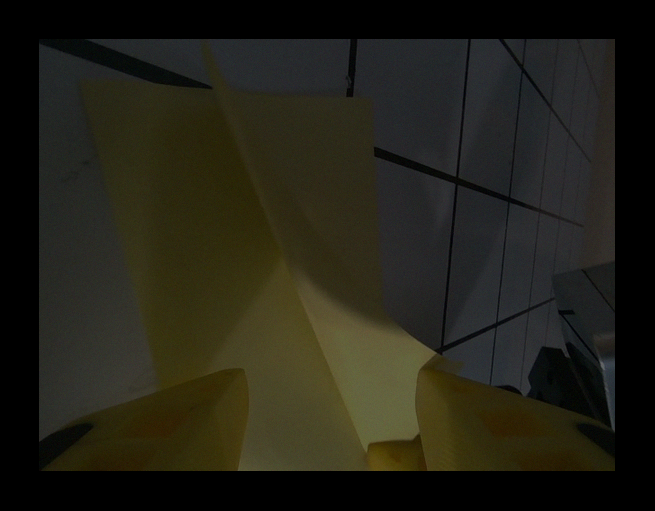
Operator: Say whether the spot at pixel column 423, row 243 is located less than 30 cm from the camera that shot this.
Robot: Yes.
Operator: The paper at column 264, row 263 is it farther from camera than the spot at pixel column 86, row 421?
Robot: Yes.
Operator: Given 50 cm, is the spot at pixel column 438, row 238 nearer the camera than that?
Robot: Yes.
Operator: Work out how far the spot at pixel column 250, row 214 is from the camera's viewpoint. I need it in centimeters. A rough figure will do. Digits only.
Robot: 11
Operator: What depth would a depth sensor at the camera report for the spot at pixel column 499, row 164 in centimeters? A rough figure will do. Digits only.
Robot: 25
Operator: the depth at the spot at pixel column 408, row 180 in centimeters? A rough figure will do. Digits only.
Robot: 17
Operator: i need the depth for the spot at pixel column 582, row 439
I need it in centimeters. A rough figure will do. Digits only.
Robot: 6
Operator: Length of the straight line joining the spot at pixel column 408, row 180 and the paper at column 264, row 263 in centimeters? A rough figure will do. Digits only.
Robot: 9
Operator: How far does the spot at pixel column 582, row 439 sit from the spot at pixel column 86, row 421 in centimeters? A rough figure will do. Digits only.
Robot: 9
